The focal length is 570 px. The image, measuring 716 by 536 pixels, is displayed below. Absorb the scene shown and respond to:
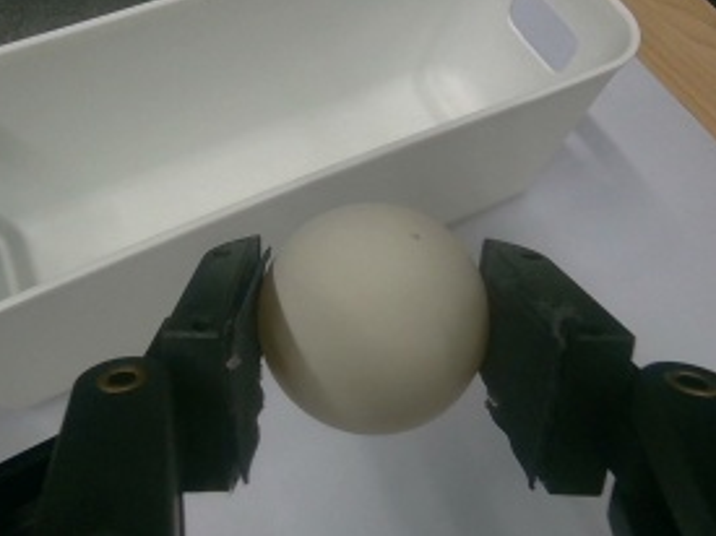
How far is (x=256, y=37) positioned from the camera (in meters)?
0.23

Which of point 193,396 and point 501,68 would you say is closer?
point 193,396

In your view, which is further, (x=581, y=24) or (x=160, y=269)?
(x=581, y=24)

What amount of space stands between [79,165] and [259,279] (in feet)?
0.62

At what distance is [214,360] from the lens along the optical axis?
7.3cm

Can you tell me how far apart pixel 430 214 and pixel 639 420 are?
0.18 metres

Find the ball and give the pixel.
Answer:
[371, 318]

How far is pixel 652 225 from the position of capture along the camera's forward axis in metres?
0.28

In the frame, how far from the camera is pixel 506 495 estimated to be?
0.23 metres

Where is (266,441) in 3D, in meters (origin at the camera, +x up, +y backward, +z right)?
(-0.069, -0.227, -0.037)

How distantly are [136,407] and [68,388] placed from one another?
185 mm

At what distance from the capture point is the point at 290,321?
0.09 meters

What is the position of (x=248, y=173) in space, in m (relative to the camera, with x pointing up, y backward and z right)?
(0.048, -0.280, -0.055)

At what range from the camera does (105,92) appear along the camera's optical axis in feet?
0.71

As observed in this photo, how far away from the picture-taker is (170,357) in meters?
0.07

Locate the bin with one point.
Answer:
(193, 139)

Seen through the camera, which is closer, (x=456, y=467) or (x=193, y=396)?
(x=193, y=396)

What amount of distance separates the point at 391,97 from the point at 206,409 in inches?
10.09

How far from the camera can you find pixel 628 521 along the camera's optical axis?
71 millimetres
